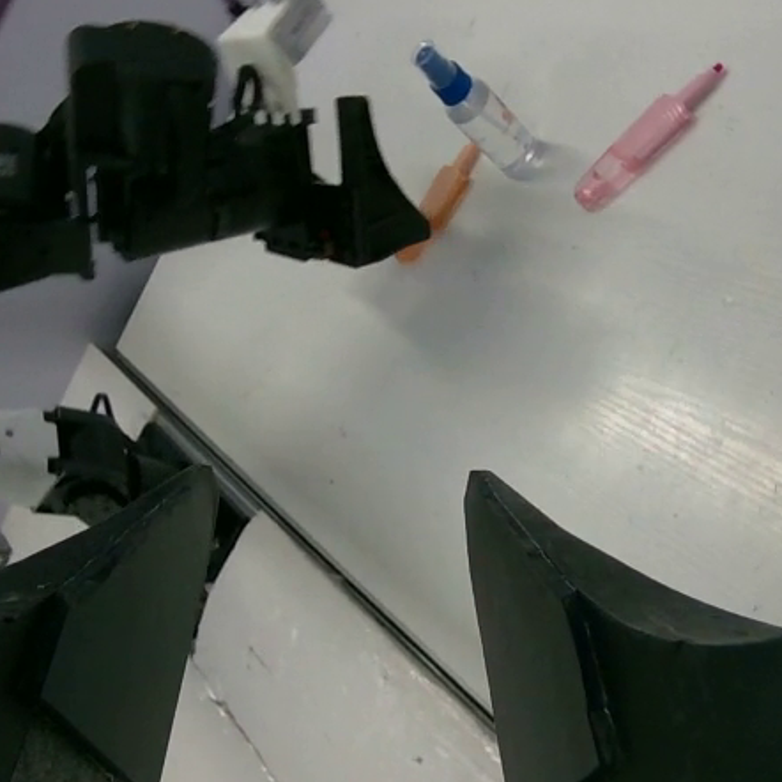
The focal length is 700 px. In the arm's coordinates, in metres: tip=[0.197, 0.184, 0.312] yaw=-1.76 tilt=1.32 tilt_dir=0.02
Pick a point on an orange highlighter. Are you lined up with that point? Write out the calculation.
Orange highlighter: at (448, 188)
Spot straight below the gripper: (714, 593)
Gap right in the picture: about -0.136 m
Gap up in the picture: about 0.310 m
Picture right, in the arm's axes = (cos(yaw), sin(yaw)) = (cos(-1.76), sin(-1.76)) = (-0.188, -0.982)
Picture up, in the arm's axes = (-sin(yaw), cos(yaw)) = (0.982, -0.188)
Move = gap right * picture right + gap up * picture up = -0.136 * (-0.188, -0.982) + 0.310 * (0.982, -0.188) = (0.330, 0.075) m
Goal = tip + move = (0.197, 0.184) + (0.330, 0.075) = (0.527, 0.259) m
Length of the move = sqrt(0.330^2 + 0.075^2) = 0.338 m
Lined up (within 0.02 m)? 0.338 >= 0.02, so no
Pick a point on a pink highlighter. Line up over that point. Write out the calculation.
Pink highlighter: at (669, 115)
Spot straight below the gripper: (714, 593)
Gap right in the picture: about 0.027 m (measured parallel to the ground, though from here the point appears left of the landing spot)
Gap up in the picture: about 0.287 m
Picture right, in the arm's axes = (cos(yaw), sin(yaw)) = (cos(-1.76), sin(-1.76)) = (-0.188, -0.982)
Picture up, in the arm's axes = (-sin(yaw), cos(yaw)) = (0.982, -0.188)
Move = gap right * picture right + gap up * picture up = 0.027 * (-0.188, -0.982) + 0.287 * (0.982, -0.188) = (0.277, -0.080) m
Goal = tip + move = (0.197, 0.184) + (0.277, -0.080) = (0.474, 0.104) m
Length of the move = sqrt(0.277^2 + (-0.080)^2) = 0.288 m
Lined up before moving (within 0.02 m)? 0.288 >= 0.02, so no
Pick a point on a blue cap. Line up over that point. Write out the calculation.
Blue cap: at (448, 80)
Spot straight below the gripper: (714, 593)
Gap right in the picture: about -0.073 m
Gap up in the picture: about 0.304 m
Picture right, in the arm's axes = (cos(yaw), sin(yaw)) = (cos(-1.76), sin(-1.76)) = (-0.188, -0.982)
Picture up, in the arm's axes = (-sin(yaw), cos(yaw)) = (0.982, -0.188)
Move = gap right * picture right + gap up * picture up = -0.073 * (-0.188, -0.982) + 0.304 * (0.982, -0.188) = (0.312, 0.015) m
Goal = tip + move = (0.197, 0.184) + (0.312, 0.015) = (0.509, 0.199) m
Length of the move = sqrt(0.312^2 + 0.015^2) = 0.312 m
Lined up before moving (within 0.02 m)? 0.312 >= 0.02, so no
